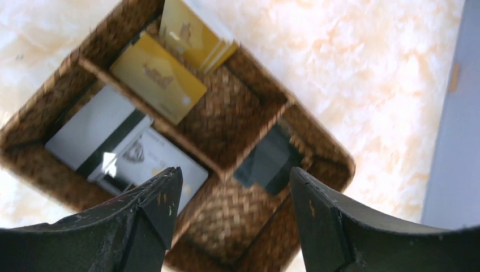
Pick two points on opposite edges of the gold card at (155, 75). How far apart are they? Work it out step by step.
Actual span ≈ 8.8 cm
Edge pixels: (126, 50), (192, 107)
Apparent span = √((192 − 126)² + (107 − 50)²) = 87 px
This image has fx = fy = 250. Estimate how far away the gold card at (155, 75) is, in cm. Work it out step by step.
Distance from the camera = focal length × actual span / apparent span = 250 × 8.8 / 87 = 25.3 cm
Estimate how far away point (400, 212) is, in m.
0.385
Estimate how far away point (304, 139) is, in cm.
30.0
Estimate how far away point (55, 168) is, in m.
0.209
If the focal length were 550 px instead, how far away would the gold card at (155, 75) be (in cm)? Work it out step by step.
Distance from the camera = focal length × actual span / apparent span = 550 × 8.8 / 87 = 55.6 cm
